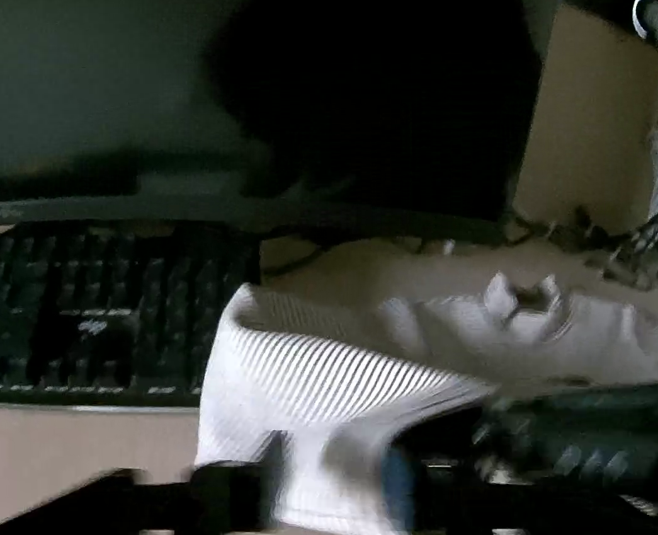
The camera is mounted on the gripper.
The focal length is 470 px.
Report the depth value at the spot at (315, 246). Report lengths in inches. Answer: Its depth is about 17.3 in.
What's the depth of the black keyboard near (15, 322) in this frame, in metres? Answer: About 0.256 m from the camera.
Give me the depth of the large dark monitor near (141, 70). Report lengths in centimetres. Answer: Its depth is about 26.4 cm.
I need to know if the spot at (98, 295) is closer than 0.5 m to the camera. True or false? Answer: true
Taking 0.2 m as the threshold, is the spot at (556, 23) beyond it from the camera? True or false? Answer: true
